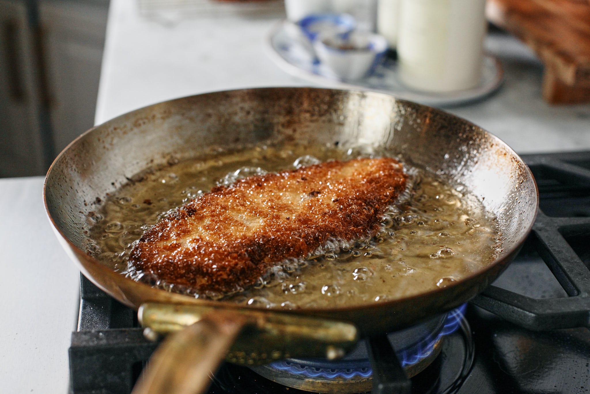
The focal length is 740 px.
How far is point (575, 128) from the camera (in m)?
0.63
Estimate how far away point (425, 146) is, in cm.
50.6
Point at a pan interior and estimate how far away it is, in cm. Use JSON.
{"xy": [279, 127], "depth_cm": 53.3}
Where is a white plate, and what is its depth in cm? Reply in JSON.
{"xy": [379, 81], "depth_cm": 68.6}
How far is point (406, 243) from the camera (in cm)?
43.0
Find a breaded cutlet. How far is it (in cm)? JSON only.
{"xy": [266, 221], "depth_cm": 42.8}
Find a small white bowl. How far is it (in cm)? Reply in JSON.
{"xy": [350, 52], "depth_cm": 64.8}
